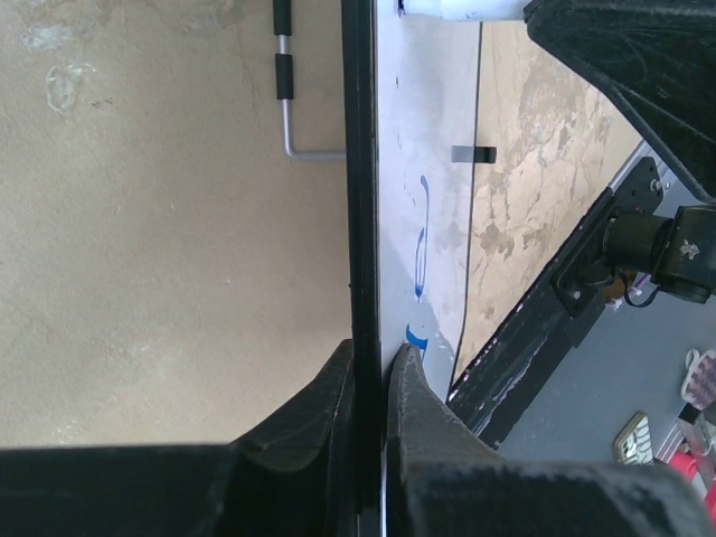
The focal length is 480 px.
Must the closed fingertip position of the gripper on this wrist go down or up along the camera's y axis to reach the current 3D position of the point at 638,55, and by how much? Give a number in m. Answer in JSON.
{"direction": "up", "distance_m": 0.070}

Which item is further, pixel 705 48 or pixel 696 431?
pixel 696 431

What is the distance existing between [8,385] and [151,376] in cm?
7.0

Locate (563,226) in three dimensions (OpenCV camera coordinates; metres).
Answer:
(0.217, -0.044, 0.488)

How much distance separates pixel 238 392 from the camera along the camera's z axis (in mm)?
344

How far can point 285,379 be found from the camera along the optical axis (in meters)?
0.36

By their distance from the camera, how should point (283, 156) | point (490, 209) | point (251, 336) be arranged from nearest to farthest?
point (283, 156), point (251, 336), point (490, 209)

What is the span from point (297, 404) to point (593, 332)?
55.4 centimetres

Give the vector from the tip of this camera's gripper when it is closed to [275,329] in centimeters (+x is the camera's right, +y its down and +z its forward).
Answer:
(-6.3, 1.7, 19.8)

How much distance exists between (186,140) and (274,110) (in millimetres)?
57

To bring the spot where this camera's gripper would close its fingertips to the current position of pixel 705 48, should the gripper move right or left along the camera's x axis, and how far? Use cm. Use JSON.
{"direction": "right", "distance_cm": 6.3}

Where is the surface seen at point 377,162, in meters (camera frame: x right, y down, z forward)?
(0.004, -0.022, 0.100)

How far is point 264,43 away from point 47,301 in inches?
7.42

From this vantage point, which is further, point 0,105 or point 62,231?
point 62,231

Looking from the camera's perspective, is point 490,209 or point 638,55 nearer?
point 638,55

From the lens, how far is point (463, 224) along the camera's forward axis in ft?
1.34

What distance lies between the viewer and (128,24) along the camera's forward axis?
0.841 ft

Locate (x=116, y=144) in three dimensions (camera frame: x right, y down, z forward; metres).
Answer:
(-0.128, -0.066, 0.268)

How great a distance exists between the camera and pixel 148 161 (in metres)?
0.28

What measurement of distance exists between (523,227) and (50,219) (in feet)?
1.23

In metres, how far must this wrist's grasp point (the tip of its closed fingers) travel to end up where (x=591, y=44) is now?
0.10

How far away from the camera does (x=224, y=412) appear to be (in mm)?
343

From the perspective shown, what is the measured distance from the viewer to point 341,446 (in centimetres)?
8.1

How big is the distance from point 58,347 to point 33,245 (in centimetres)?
5.9

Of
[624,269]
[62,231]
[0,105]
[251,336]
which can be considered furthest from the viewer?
[624,269]

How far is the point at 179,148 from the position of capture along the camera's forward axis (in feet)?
0.93

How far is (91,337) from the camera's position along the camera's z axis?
28.7 centimetres
